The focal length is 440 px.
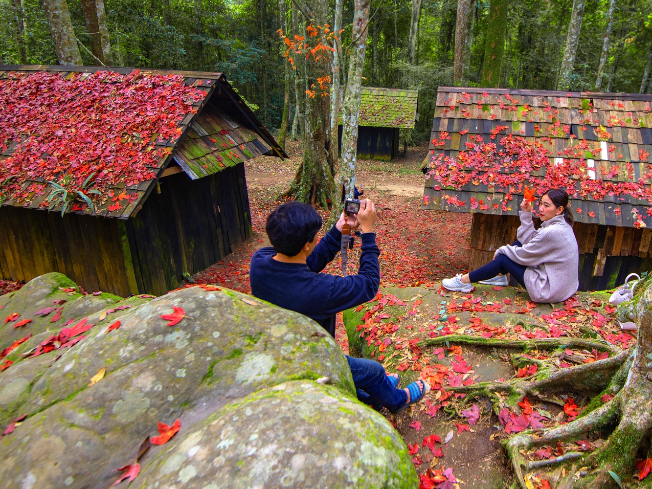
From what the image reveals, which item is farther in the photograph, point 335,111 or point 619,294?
point 335,111

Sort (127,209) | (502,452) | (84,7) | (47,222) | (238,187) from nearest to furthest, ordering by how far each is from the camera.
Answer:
(502,452) < (127,209) < (47,222) < (238,187) < (84,7)

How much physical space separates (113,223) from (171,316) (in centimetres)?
632

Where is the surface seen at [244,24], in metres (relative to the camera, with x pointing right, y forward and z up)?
(-4.49, 26.94, 12.73)

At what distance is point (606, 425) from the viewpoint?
9.07ft

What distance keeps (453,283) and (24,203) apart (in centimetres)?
685

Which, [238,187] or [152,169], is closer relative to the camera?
[152,169]

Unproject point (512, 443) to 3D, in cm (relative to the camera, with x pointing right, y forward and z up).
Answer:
(133, 296, -142)

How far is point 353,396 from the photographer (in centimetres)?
254

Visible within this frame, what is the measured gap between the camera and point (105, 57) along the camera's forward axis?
636 inches

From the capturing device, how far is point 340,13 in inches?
328

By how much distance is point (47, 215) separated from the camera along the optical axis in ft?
29.3

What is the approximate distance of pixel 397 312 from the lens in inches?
211

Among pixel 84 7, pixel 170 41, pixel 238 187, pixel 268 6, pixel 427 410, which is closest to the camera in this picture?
pixel 427 410

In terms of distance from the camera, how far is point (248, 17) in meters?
27.5

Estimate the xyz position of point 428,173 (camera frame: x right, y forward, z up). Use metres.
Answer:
(1.82, 7.57, 1.24)

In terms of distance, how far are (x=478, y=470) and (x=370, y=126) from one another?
19.6m

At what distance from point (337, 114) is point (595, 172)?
529 centimetres

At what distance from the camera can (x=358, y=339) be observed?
5.27 metres

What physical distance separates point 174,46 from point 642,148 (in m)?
21.9

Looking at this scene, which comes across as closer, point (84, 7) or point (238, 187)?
point (238, 187)

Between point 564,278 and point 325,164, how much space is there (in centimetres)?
886

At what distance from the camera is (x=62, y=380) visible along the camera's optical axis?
2459 mm
